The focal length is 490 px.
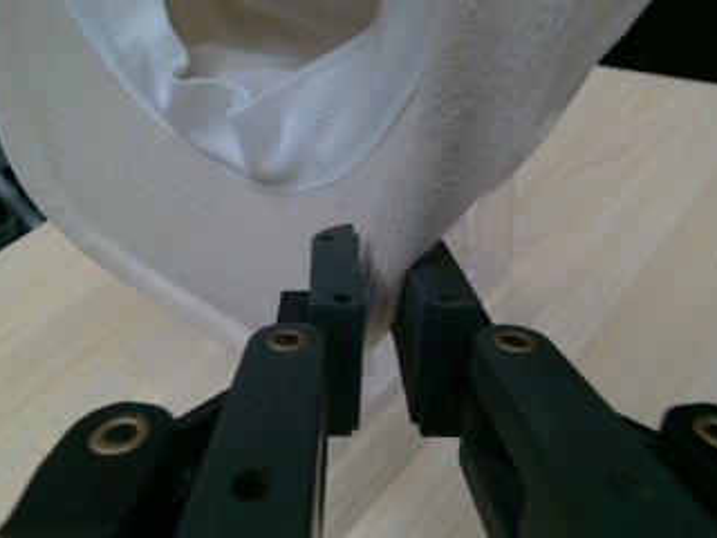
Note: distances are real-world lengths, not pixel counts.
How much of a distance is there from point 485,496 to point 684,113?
38.6 cm

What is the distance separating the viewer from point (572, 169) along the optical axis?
1.102 ft

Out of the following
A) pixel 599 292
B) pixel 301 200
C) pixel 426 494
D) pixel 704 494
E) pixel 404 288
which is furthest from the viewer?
pixel 599 292

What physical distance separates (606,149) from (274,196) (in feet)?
0.914

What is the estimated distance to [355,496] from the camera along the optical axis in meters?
0.215

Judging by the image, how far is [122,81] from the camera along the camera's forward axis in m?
0.157

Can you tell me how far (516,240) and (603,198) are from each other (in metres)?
0.066

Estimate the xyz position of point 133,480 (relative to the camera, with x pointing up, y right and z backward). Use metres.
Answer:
(-0.023, -0.024, -0.051)

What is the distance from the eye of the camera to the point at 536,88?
82 millimetres

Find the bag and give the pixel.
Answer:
[238, 135]

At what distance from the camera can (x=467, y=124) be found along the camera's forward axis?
82mm

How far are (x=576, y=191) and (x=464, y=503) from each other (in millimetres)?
213

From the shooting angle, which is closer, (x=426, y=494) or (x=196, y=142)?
(x=196, y=142)

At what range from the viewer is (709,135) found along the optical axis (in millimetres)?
336

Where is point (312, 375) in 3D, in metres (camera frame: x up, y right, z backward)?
(-0.015, -0.006, -0.067)

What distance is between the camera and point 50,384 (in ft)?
0.951

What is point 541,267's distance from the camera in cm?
28.3

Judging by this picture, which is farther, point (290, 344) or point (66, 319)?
point (66, 319)
